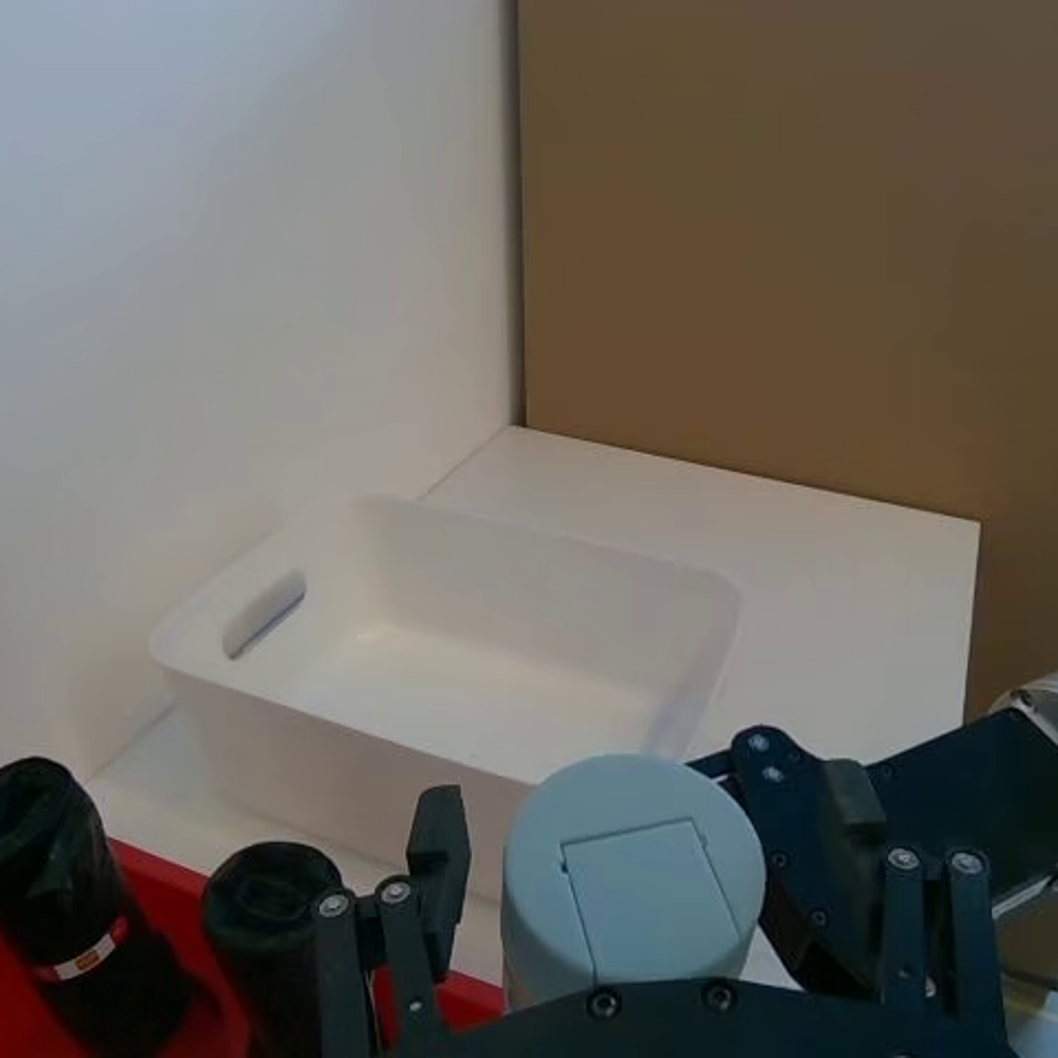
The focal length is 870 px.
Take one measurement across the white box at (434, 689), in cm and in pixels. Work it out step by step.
Physical size: about 30.7 cm
Opposite edges: (168, 618), (679, 755)
Apparent size = sqrt((679 - 168)^2 + (755 - 618)^2) = 529 px
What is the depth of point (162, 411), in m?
0.52
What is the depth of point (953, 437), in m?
0.78
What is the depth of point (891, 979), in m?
0.14
